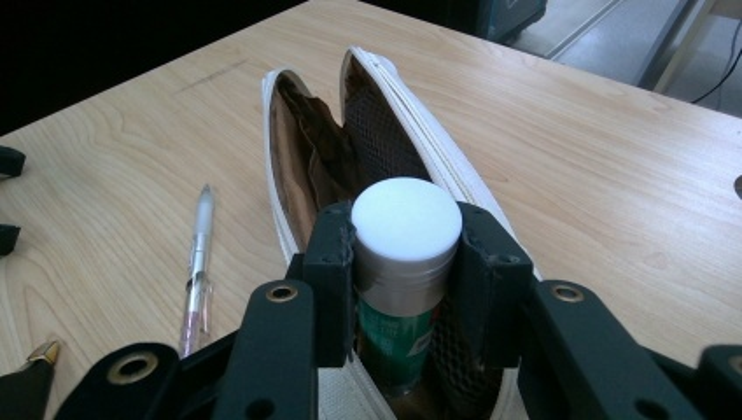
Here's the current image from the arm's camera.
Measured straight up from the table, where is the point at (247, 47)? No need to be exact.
0 cm
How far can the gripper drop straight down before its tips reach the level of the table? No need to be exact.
12 cm
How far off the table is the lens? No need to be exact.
21 cm
